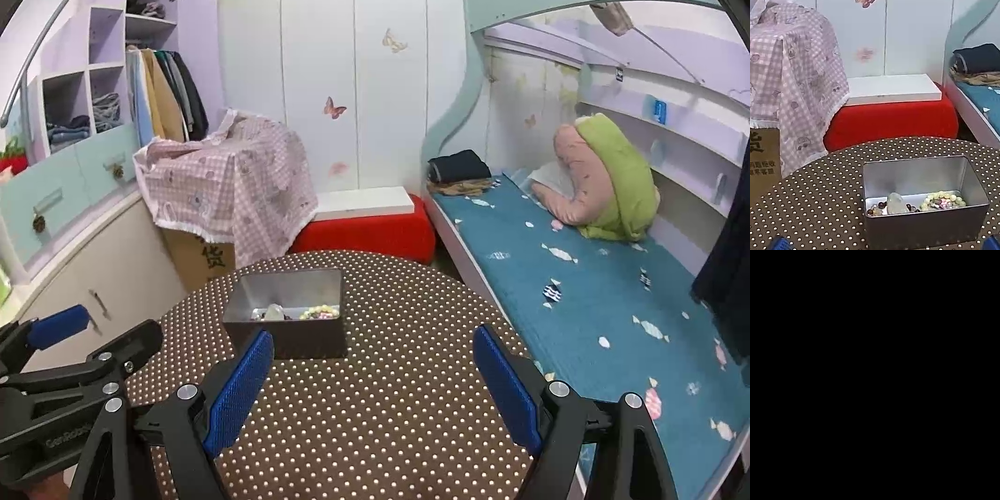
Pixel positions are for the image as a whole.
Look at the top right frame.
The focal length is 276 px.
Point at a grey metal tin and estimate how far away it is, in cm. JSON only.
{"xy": [925, 224], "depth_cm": 30.3}
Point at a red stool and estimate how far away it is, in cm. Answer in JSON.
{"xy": [892, 119], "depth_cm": 146.4}
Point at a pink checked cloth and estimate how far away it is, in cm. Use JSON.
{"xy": [754, 74], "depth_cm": 81.1}
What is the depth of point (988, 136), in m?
1.20
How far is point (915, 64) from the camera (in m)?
1.67
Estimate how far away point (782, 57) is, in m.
0.80
